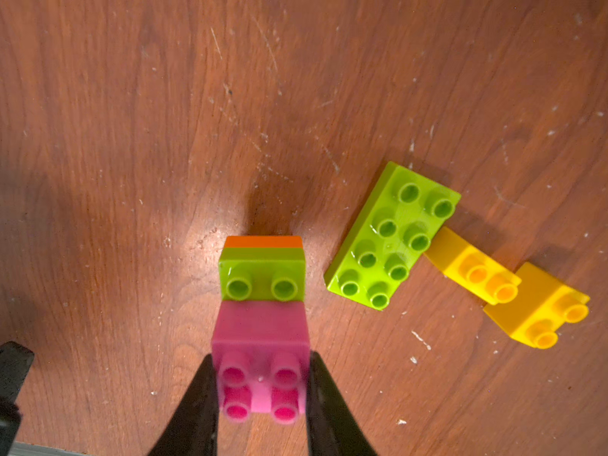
(1) If I tell you to grab whichever is farther left in the image, which do you take, the long lime green lego brick located at [410, 205] or the pink brick located at [260, 342]?
Solution: The pink brick.
(2) Towing the pink brick located at [260, 342] and the yellow brick located at [549, 304] away from the lens together, is the yellow brick located at [549, 304] the trailing one?
Solution: No.
(3) Suppose the yellow brick located at [549, 304] moved straight down the image without any sideways drift. Would it end up in the left half of the frame?
Solution: No.
(4) If the picture were rotated 90 degrees clockwise, would the yellow brick located at [549, 304] appear below or above the pink brick located at [260, 342]?
Solution: Below.
(5) Is the claim 'the yellow brick located at [549, 304] is nearer the camera than the pink brick located at [260, 342]' false?
Solution: Yes.
